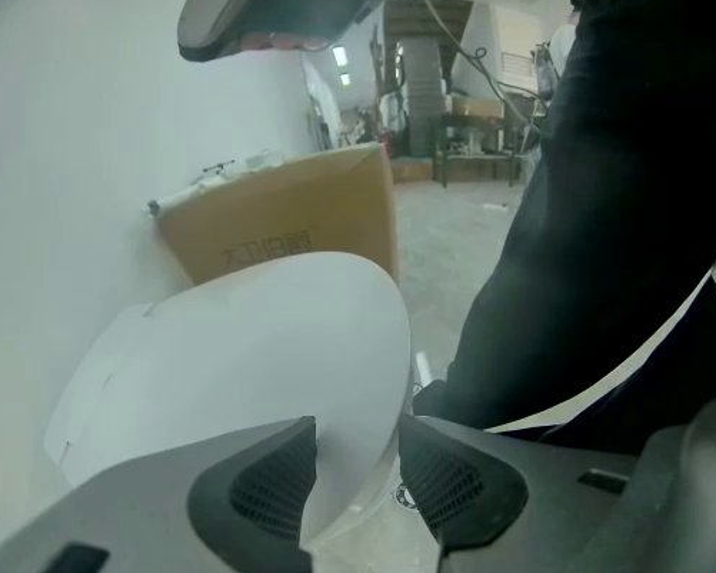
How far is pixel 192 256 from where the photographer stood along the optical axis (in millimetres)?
674

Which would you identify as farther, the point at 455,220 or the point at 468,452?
the point at 455,220

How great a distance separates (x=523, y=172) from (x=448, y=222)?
7.668 feet

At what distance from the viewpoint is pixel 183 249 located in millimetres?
653

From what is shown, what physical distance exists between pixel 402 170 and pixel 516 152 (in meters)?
1.763

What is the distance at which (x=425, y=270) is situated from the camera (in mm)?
1152

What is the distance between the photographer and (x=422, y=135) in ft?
8.890

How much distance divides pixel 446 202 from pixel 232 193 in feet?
6.719

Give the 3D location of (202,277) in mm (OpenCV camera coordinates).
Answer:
(-606, -48, 731)

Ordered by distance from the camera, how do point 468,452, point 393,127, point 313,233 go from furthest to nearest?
point 393,127
point 313,233
point 468,452

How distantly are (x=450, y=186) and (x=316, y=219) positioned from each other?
102.32 inches

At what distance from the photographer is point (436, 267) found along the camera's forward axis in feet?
3.815

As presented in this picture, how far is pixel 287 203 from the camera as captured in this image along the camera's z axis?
0.579 metres

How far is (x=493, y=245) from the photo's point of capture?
4.268ft

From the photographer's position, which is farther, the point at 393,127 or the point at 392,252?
the point at 393,127

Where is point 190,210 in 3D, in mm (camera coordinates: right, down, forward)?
(-530, -258, 576)

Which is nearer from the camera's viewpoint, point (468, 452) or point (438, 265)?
point (468, 452)

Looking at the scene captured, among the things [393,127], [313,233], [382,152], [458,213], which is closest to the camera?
[382,152]

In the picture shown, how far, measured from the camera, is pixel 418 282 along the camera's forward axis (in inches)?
42.54

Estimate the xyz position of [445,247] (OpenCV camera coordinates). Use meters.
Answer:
(0.558, -0.255, 1.334)

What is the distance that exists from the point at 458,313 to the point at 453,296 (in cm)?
11.5

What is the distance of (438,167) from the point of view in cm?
271.5

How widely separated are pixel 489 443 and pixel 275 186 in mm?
655
